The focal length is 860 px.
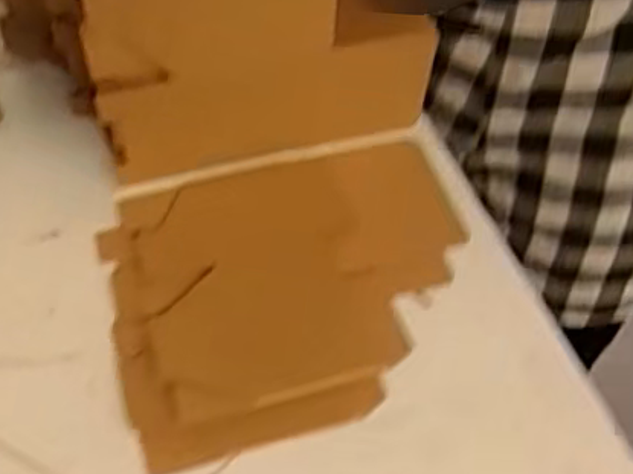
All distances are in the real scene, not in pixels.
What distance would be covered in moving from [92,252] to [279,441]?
8.20 inches

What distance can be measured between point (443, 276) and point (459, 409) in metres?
0.104

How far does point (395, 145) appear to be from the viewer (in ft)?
2.309

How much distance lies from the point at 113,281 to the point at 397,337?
0.683 ft

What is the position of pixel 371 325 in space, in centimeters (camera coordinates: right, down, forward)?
(3.8, 6.2, 60.1)

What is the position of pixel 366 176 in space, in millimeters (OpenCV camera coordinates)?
(39, -48, 682)

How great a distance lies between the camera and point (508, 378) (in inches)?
23.08

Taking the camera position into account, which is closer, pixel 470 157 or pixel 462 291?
pixel 462 291

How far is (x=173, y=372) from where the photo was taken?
0.571 metres

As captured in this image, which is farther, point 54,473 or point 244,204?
point 244,204

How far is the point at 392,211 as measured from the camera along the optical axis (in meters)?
0.660

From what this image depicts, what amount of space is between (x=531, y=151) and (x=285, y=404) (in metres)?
0.371

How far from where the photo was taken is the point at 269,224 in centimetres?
64.3

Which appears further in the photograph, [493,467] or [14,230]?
[14,230]

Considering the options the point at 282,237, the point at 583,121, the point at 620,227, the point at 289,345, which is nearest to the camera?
the point at 289,345

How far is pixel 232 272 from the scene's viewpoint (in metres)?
0.616

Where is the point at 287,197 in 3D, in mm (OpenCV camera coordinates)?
(-23, -30, 664)

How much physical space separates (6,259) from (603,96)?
0.496 metres

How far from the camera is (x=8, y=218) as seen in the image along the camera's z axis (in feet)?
2.160

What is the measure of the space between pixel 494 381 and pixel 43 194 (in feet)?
1.225

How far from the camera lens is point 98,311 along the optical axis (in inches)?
23.85

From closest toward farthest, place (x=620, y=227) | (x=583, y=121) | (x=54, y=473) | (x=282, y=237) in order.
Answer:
(x=54, y=473) < (x=282, y=237) < (x=583, y=121) < (x=620, y=227)

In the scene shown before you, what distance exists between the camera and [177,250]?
24.77 inches
